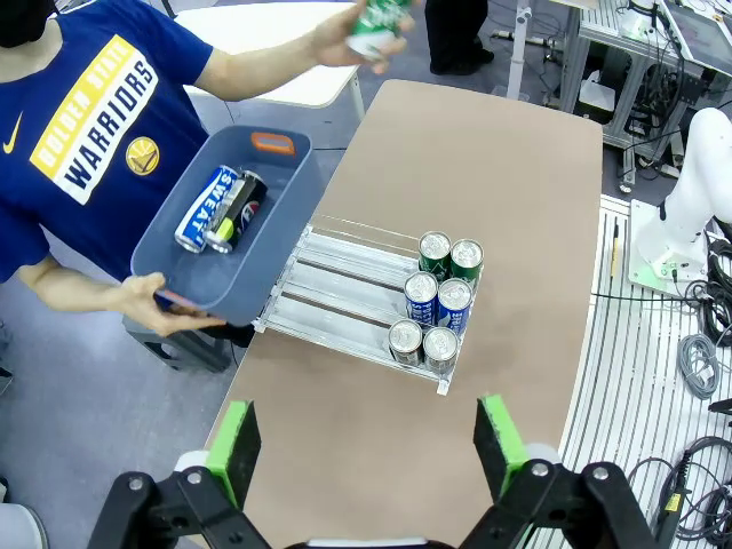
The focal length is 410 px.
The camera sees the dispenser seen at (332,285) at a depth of 0.791 m.
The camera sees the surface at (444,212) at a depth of 0.835 m.
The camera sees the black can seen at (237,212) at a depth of 0.625 m.
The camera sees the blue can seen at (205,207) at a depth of 0.628 m.
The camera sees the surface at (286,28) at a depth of 1.275 m.
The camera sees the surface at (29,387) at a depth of 1.769 m.
